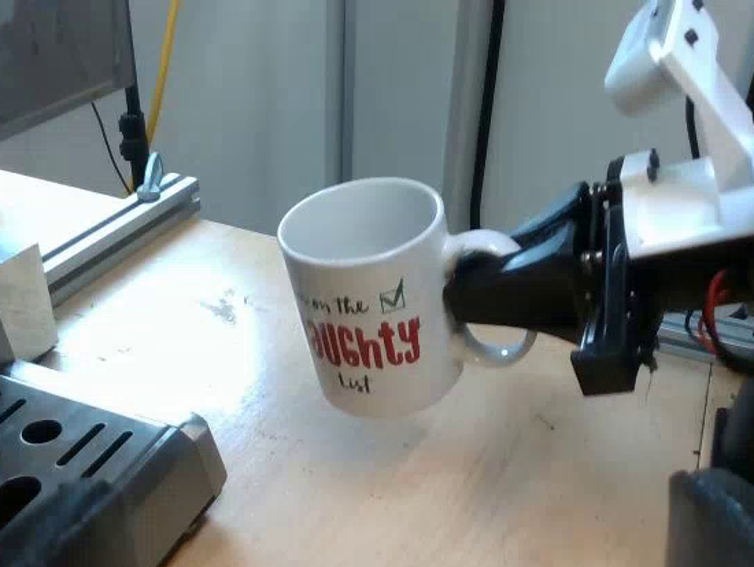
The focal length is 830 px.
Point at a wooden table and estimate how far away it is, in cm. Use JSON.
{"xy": [348, 549], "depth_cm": 43.4}
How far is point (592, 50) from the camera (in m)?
1.201
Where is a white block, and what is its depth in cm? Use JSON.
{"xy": [13, 295], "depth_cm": 51.6}
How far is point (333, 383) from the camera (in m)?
0.417
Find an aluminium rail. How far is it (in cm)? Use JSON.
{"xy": [122, 220], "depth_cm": 67.2}
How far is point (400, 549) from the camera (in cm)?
43.6
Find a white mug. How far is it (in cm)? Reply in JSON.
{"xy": [369, 295], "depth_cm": 37.0}
